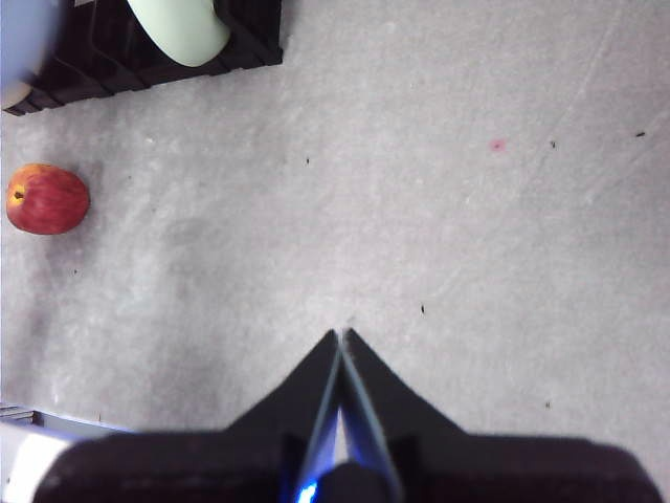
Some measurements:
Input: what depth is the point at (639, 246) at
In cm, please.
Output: 30.5 cm
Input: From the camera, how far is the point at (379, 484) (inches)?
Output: 3.1 in
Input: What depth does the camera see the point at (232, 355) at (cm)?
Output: 42.2 cm
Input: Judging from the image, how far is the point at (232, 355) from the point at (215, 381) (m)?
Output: 0.030 m
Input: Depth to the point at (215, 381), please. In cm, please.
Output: 42.6 cm
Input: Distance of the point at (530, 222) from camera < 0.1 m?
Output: no
